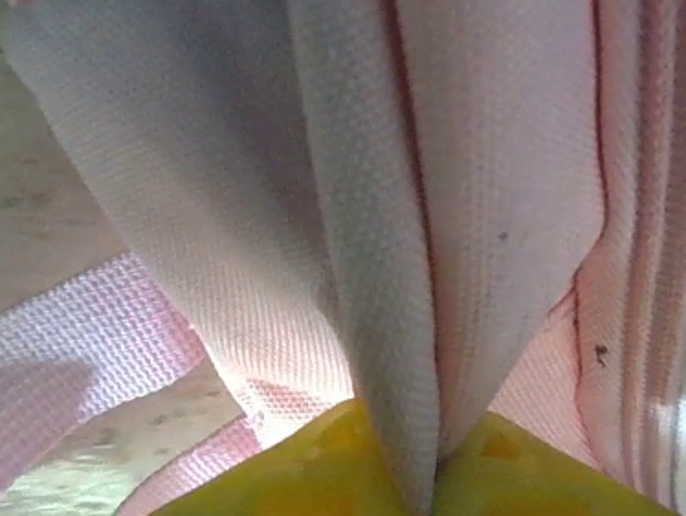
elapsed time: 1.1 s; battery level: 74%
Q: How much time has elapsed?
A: 1.1 s
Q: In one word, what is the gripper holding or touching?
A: Fabric
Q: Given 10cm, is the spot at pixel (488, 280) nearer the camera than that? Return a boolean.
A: True
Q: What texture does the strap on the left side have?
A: A coarse woven texture
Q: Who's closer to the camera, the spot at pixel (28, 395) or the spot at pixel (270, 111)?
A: The spot at pixel (270, 111).
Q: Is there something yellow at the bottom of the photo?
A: Yes, there is something yellow at the bottom.
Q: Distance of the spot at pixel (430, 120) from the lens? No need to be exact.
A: 7cm.
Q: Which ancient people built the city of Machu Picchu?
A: The Inca built Machu Picchu in the fifteenth century.
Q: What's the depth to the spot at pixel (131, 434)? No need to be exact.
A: 16cm.
